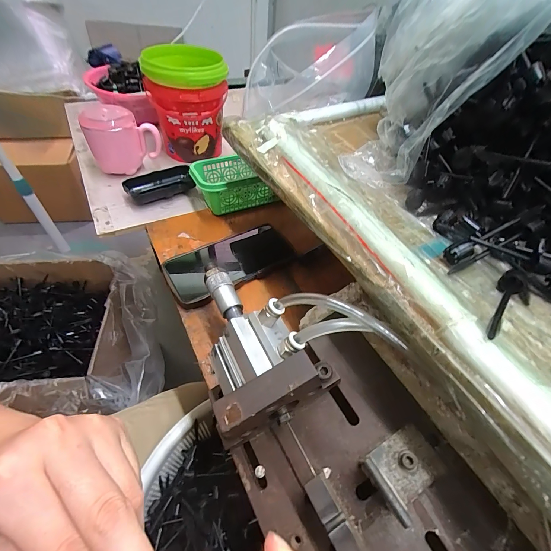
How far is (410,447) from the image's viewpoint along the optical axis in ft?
0.685

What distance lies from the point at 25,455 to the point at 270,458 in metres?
0.160

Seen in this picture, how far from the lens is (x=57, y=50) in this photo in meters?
1.204

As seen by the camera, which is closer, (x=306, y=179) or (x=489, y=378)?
(x=489, y=378)

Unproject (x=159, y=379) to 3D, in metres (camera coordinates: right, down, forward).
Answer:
(-0.232, 0.208, 0.581)

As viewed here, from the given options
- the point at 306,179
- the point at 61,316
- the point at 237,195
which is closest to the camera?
the point at 306,179

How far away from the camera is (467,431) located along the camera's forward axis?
0.224 m

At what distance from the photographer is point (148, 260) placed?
1.321 metres

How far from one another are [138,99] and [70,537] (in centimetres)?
65.1

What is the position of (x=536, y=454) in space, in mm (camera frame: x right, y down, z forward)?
(127, 87, 141)

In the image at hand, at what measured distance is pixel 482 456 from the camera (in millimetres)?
216

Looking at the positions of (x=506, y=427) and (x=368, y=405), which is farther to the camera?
(x=368, y=405)

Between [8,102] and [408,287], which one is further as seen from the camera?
[8,102]

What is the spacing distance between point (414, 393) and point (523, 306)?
0.344 feet

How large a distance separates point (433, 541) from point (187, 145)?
58.6 cm

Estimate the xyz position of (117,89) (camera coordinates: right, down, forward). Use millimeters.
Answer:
(-311, -365, 568)

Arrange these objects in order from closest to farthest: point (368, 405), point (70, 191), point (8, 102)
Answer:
point (368, 405) → point (8, 102) → point (70, 191)

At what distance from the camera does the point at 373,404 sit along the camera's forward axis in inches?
9.21

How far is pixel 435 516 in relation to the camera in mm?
191

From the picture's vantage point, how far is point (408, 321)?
0.621 ft

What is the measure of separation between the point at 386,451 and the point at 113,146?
0.534 meters

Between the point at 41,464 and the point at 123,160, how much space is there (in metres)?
0.476

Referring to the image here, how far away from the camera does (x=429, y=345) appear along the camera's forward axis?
179mm
